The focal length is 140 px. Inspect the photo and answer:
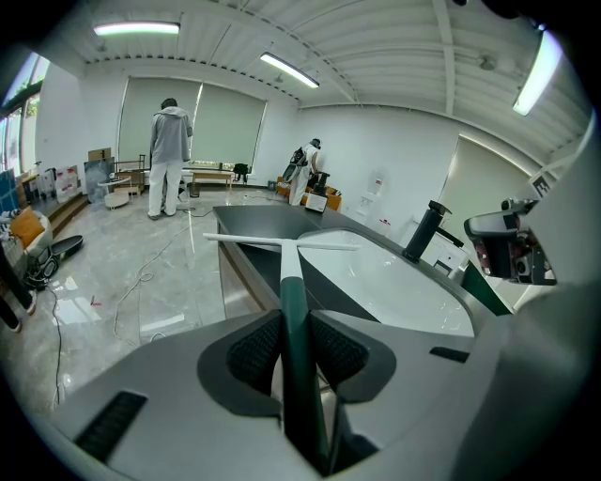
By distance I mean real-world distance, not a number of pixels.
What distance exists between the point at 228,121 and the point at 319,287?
4.45m

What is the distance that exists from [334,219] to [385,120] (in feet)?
10.99

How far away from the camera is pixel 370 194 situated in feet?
8.25

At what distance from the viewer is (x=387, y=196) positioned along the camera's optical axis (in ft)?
8.31

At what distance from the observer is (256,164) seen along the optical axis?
3.90 m

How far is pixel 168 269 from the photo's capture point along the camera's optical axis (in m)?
0.92

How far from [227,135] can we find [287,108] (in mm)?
1994

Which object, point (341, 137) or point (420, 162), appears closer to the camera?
point (420, 162)

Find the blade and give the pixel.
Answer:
(279, 241)

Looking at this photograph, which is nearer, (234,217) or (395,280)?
(234,217)

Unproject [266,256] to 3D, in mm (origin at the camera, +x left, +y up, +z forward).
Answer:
(48, -25, 208)

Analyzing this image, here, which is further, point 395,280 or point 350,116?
point 350,116

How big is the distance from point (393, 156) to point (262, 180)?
3661 mm

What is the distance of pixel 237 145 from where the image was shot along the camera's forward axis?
10.848ft

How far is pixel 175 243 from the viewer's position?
1189 millimetres

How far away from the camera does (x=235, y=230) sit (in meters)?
0.25

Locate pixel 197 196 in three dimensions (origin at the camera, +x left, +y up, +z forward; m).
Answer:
(2.010, 0.857, 2.428)

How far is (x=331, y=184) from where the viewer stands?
3397 mm
